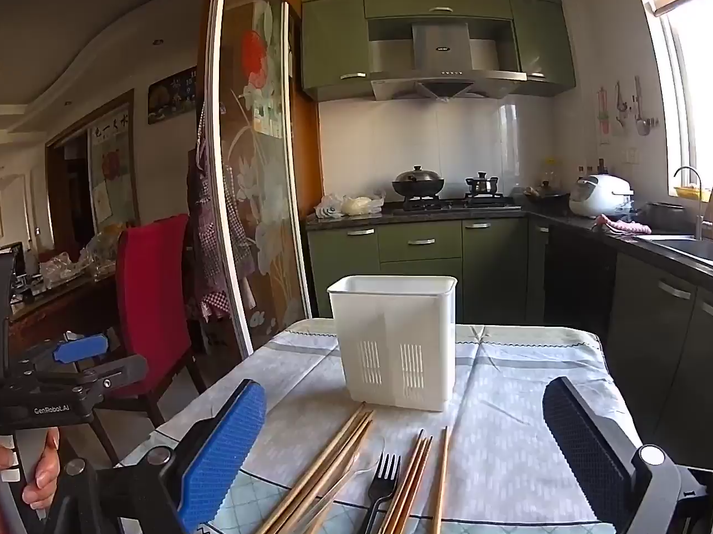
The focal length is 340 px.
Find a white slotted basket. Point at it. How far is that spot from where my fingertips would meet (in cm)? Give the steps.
Where the fingertips would meet: pixel (402, 384), depth: about 12.9 cm
White slotted basket: pixel (395, 323), depth: about 37.3 cm
Forward = object depth - fingertip depth = 37.3 - 12.9 = 24.4 cm
Right of the fingertips: about -0.6 cm
Down from the fingertips: about -0.1 cm
Distance = sqrt(forward^2 + right^2 + down^2) = sqrt(24.4^2 + (-0.6)^2 + (-0.1)^2) = 24.4 cm
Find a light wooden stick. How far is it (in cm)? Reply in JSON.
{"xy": [349, 426], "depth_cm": 38.5}
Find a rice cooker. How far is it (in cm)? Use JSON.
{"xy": [595, 195], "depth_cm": 136.4}
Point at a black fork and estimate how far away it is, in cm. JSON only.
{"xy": [382, 486], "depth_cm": 29.4}
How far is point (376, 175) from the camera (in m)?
2.274
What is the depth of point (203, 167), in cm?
112.5
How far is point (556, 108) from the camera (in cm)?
205.4
